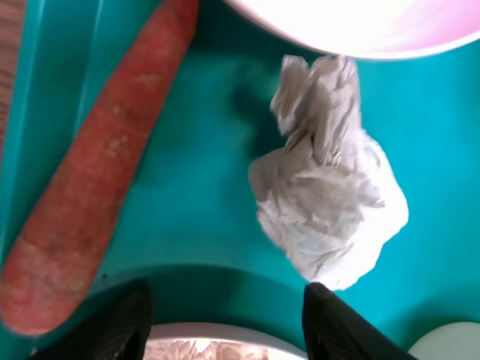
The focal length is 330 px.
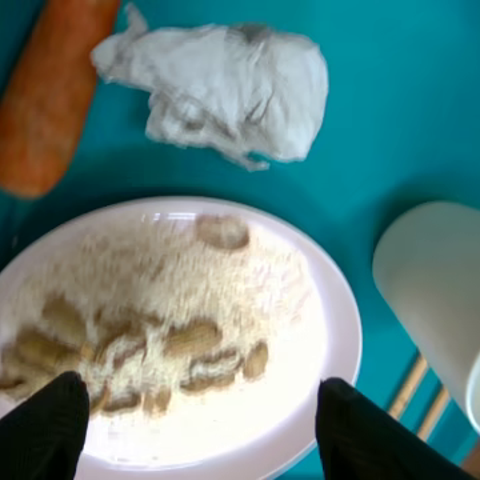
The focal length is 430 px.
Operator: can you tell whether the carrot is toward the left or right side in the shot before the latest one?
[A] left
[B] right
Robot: [A] left
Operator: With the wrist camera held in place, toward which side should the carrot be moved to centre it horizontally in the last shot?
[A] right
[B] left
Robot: [A] right
